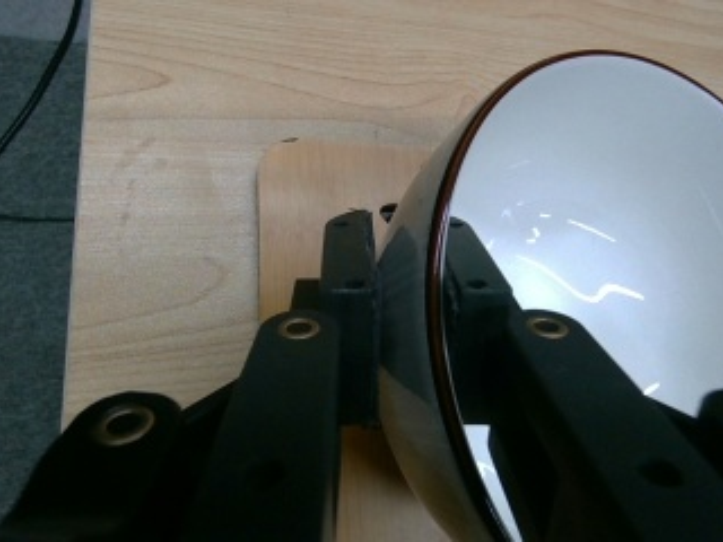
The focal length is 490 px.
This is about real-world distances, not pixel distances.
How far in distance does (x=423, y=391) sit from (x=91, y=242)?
11.0cm

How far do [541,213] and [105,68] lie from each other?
14.6 centimetres

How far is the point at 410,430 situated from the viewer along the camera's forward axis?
0.088 metres

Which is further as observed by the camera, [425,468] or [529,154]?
[529,154]

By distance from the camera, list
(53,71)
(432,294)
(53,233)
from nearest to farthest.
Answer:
(432,294) < (53,233) < (53,71)

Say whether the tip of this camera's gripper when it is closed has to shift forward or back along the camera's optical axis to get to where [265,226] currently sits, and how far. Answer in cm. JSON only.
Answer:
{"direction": "forward", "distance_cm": 4.4}

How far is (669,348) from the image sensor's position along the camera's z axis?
161 mm

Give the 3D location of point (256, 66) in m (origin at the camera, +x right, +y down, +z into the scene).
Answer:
(-0.036, -0.070, 0.168)

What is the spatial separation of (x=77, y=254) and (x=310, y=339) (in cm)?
9.9

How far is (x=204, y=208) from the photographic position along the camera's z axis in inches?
5.95

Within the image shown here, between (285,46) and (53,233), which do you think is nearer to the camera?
(285,46)

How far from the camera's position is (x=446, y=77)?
186mm

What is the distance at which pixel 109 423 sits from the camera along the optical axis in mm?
63

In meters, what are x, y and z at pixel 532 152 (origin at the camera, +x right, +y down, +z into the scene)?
(0.048, -0.033, 0.137)

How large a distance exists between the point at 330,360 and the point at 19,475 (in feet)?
2.752

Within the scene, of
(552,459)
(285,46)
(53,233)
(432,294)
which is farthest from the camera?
(53,233)

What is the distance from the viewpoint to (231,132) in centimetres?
15.9

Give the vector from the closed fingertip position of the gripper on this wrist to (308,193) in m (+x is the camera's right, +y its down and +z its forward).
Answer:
(-0.022, -0.021, 0.051)

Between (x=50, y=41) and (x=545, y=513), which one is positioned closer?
(x=545, y=513)

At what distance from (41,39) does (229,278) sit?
962 mm

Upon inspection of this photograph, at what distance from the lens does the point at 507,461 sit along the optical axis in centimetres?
7.6

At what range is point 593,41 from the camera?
211 millimetres

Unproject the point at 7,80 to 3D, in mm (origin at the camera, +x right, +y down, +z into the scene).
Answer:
(-595, -321, 822)

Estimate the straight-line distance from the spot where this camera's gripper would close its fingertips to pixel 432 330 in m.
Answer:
0.031

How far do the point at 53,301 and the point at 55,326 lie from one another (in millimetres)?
39

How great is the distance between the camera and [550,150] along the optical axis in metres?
0.138

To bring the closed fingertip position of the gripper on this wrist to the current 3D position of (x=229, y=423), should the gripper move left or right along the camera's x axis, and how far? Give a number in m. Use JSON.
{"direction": "left", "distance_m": 0.021}
